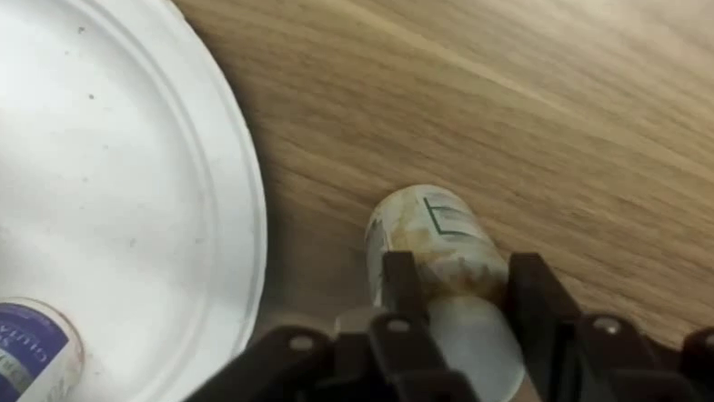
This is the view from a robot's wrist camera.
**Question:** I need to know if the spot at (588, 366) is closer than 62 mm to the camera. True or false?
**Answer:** false

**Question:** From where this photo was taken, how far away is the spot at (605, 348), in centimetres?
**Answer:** approx. 12.0 cm

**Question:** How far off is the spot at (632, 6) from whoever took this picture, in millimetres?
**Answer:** approx. 227 mm

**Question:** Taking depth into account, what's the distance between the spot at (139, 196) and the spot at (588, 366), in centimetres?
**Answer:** approx. 17.3 cm

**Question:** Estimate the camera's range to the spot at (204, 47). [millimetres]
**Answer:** approx. 209 mm

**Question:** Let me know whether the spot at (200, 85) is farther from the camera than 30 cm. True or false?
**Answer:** false

